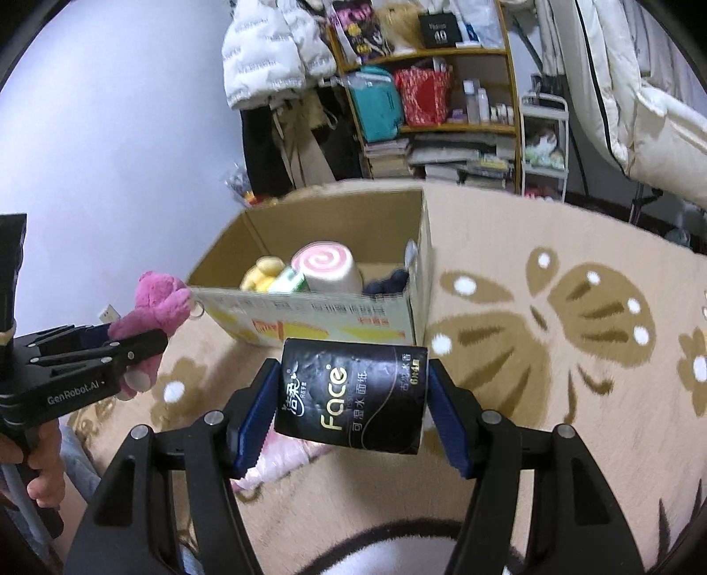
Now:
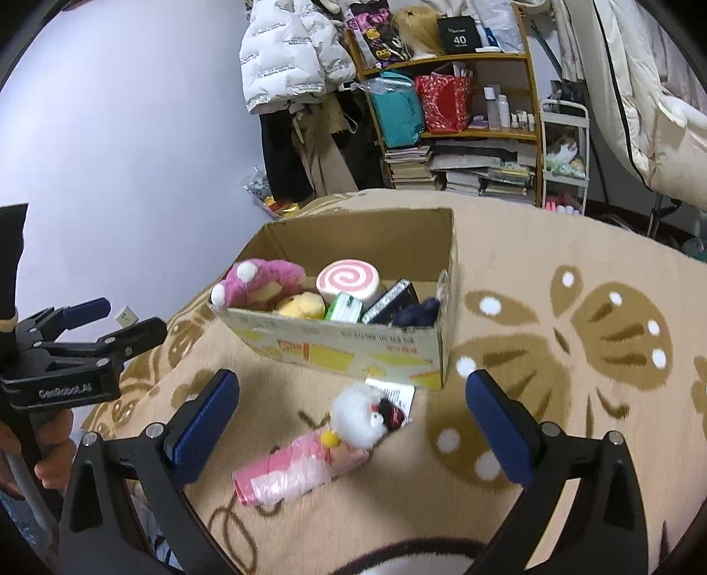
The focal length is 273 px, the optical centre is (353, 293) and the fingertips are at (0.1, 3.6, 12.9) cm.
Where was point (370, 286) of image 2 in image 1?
[343, 268]
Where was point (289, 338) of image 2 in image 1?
[263, 317]
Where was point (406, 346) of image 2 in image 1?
[377, 317]
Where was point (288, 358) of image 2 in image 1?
[264, 342]
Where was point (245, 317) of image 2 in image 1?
[220, 298]
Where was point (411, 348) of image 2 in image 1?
[382, 319]
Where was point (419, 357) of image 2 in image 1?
[391, 329]
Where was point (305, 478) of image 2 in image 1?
[282, 460]
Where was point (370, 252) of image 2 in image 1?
[344, 234]
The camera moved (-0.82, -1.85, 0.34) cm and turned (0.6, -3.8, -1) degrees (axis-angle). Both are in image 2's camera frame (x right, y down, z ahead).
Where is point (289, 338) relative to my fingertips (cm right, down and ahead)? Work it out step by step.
In image 1: (263, 317)
Lens distortion: small
Corrected for the turn = (263, 317) rotated by (-0.6, 3.8, 1) degrees = (282, 318)
Parallax in y = 318 − 338 = -20 px
Pixels from centre = 318 − 293 = 25 px
Depth = (focal length × move down − pixels from centre × move ahead) ÷ parallax = (273 × (-1.85) − 25 × 0.34) ÷ (-20) = (-505.05 − 8.5) ÷ (-20) = -513.55 ÷ (-20) = 25.7 cm
Right of the camera ≈ -6.1 cm
Down from the camera ≈ 4.4 cm
Offset = (right, down, depth) − fingertips = (-6.1, 4.4, 25.7) − (0.1, 3.6, 12.9) = (-6.2, 0.8, 12.8) cm
Between the fingers? no
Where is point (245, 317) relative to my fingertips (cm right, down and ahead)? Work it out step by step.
In image 1: (220, 298)
Lens distortion: too large to triangulate
Depth ≈ 24.7 cm
Right of the camera ≈ -10.4 cm
Down from the camera ≈ 2.3 cm
Offset = (right, down, depth) − fingertips = (-10.4, 2.3, 24.7) − (0.1, 3.6, 12.9) = (-10.5, -1.3, 11.8) cm
Between the fingers? no
